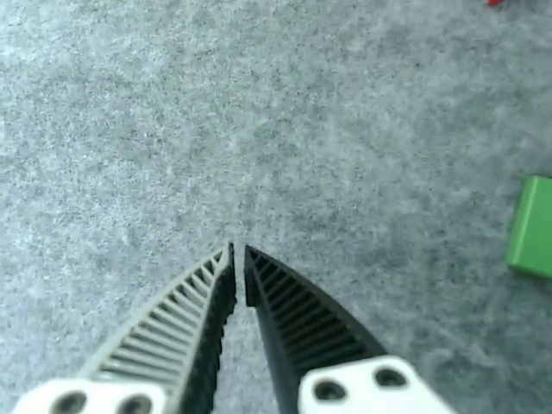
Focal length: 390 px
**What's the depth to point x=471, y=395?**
~0.135 metres

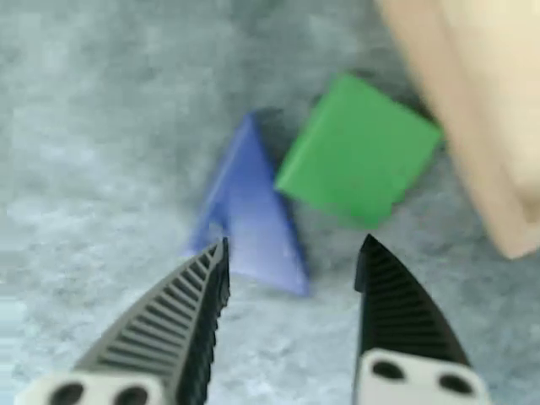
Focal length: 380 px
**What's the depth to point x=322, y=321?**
~0.151 metres

